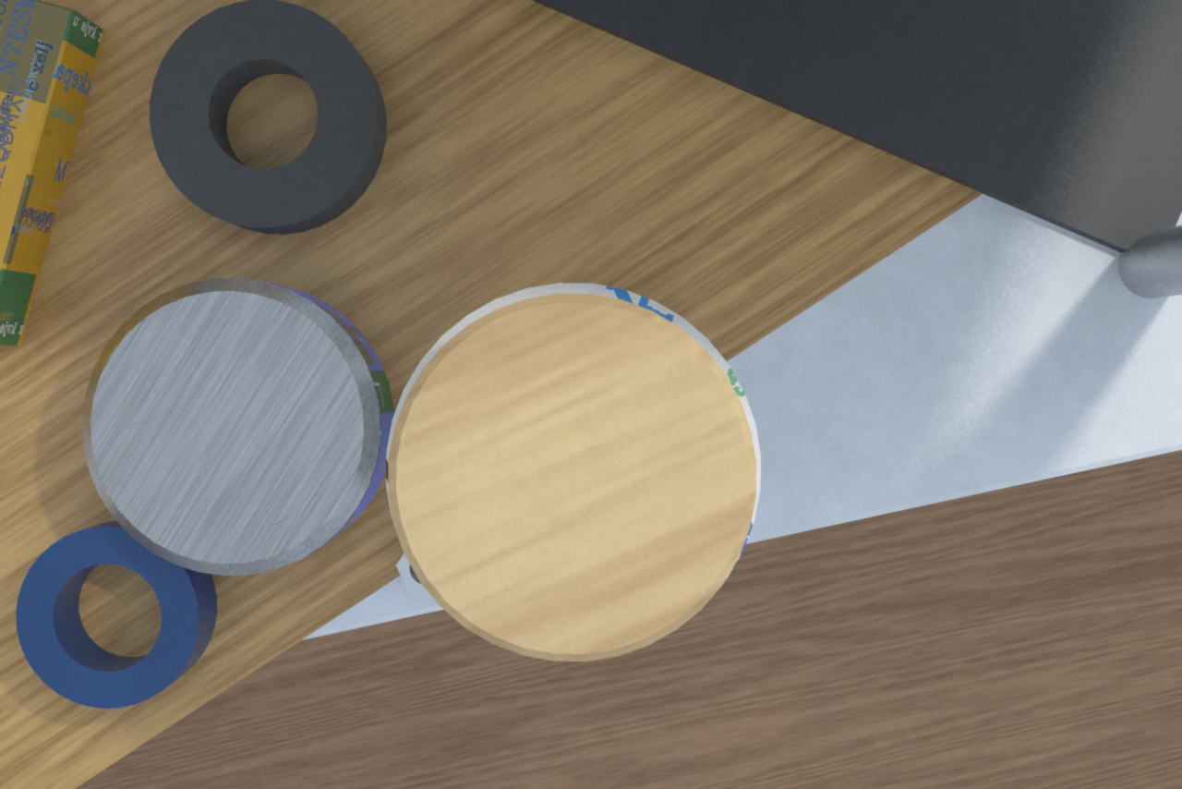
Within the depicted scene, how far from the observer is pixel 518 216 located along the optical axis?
0.393 meters

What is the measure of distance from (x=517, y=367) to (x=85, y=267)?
195mm

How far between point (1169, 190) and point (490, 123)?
0.208 m

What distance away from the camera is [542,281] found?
1.290ft

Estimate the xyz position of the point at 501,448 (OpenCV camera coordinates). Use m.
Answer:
(-0.018, 0.011, 0.262)

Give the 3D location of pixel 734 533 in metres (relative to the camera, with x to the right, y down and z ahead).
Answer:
(0.030, 0.029, 0.262)

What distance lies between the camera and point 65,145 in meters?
0.385

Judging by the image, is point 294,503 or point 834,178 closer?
point 294,503

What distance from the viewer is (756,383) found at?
394 mm

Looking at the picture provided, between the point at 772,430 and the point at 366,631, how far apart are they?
709 mm

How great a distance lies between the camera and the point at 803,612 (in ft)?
3.403

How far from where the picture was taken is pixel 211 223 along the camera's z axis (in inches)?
15.46

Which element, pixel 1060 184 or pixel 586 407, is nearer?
pixel 586 407

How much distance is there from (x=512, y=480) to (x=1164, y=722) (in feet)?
3.114

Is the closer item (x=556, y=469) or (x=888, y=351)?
(x=556, y=469)

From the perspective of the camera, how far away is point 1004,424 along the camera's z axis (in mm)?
395

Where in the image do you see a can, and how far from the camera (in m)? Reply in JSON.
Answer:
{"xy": [236, 425], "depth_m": 0.359}

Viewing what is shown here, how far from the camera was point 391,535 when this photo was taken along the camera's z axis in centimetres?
39.5
